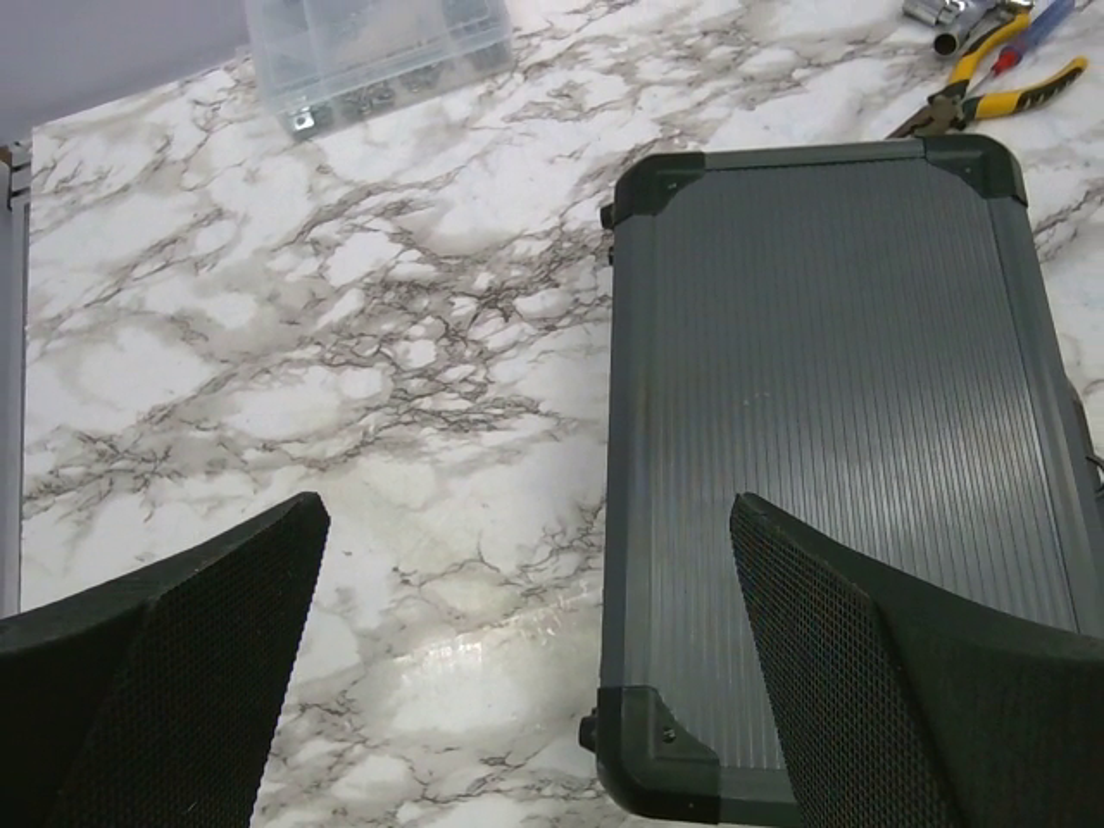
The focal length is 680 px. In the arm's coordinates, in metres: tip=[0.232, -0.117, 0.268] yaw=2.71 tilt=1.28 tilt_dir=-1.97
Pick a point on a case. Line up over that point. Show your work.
Case: at (837, 344)
Going straight down, the gripper lands at: (601, 632)
Error right in the picture ≈ 0.122 m
Error up in the picture ≈ 0.119 m
Picture right, in the arm's axes = (cos(yaw), sin(yaw)) = (cos(2.71), sin(2.71)) = (-0.908, 0.418)
Picture up, in the arm's axes = (-sin(yaw), cos(yaw)) = (-0.418, -0.908)
Move = error right × picture right + error up × picture up = 0.122 × (-0.908, 0.418) + 0.119 × (-0.418, -0.908) = (-0.161, -0.057) m
New position = tip + move = (0.232, -0.117) + (-0.161, -0.057) = (0.071, -0.174) m
Distance to move = √((-0.161)² + (-0.057)²) = 0.171 m
Lined up already (within 0.02 m)? 0.171 ≥ 0.02, so no
